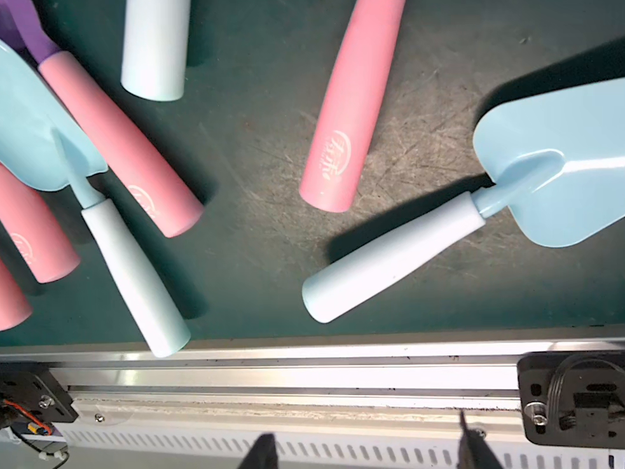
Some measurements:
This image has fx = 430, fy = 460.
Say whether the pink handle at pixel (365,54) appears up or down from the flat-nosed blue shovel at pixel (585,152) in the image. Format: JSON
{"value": "up"}
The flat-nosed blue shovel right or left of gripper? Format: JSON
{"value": "right"}
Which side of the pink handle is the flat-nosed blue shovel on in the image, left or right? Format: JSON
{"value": "right"}
